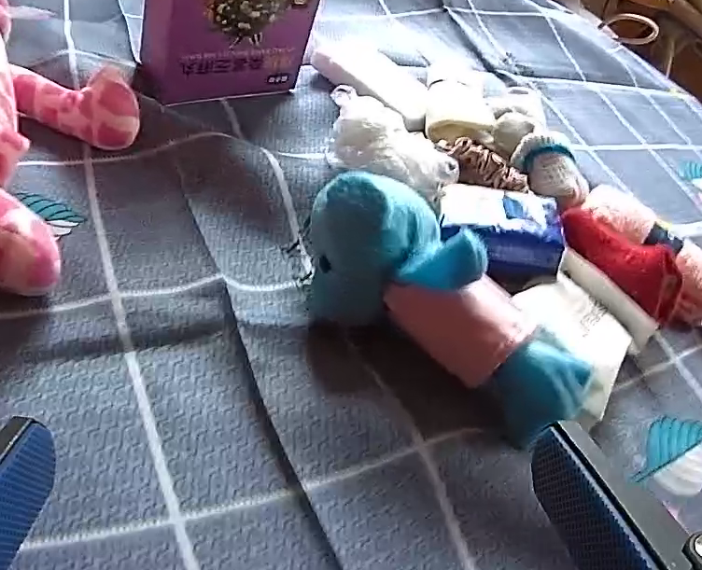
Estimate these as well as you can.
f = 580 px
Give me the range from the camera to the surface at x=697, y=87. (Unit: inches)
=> 68.9 in
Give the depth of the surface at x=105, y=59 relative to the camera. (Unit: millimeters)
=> 346 mm
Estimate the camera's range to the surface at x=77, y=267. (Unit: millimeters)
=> 245 mm
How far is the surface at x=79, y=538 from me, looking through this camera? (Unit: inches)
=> 6.9 in
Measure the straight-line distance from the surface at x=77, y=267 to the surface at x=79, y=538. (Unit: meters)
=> 0.126 m
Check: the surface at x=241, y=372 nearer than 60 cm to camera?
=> Yes
